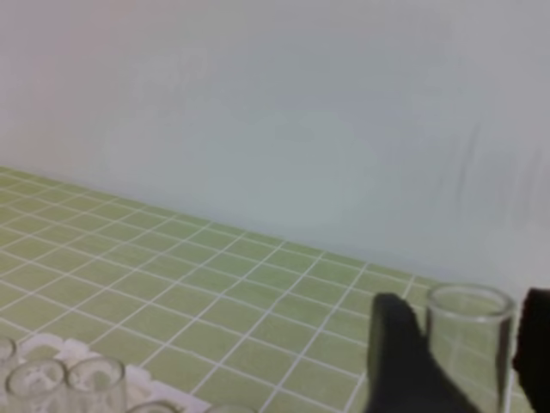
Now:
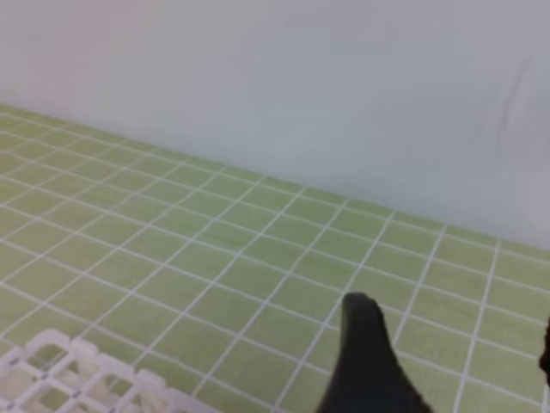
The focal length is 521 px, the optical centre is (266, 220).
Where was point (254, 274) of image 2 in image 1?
[235, 312]
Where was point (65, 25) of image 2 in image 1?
[69, 95]
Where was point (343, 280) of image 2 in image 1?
[318, 318]
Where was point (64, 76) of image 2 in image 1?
[63, 140]
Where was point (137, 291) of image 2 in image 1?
[122, 324]
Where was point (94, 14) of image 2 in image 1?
[96, 85]
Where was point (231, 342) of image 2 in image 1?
[212, 368]
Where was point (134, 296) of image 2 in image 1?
[120, 328]
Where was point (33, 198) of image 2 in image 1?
[28, 244]
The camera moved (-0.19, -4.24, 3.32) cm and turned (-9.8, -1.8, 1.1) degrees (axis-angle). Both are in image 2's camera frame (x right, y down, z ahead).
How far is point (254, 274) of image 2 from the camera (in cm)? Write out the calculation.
In image 1: (235, 312)
Lens distortion: small
Corrected for the turn = (235, 312) rotated by (9.8, 1.8, -1.1) degrees = (253, 222)
Shift in y = 222 - 274 = -52 px
Pixels from centre = 222 - 220 = 2 px
Depth = (focal length * move down - pixels from centre * move ahead) / shift = (521 * (-4.24) - 2 * 3.32) / (-52) = (-2209.04 - 6.64) / (-52) = -2215.68 / (-52) = 42.6 cm
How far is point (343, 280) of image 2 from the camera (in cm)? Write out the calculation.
In image 1: (318, 318)
Lens distortion: small
Corrected for the turn = (318, 318) rotated by (9.8, 1.8, -1.1) degrees = (335, 227)
Shift in y = 227 - 280 = -53 px
Pixels from centre = 227 - 220 = 7 px
Depth = (focal length * move down - pixels from centre * move ahead) / shift = (521 * (-4.24) - 7 * 3.32) / (-53) = (-2209.04 - 23.24) / (-53) = -2232.28 / (-53) = 42.1 cm
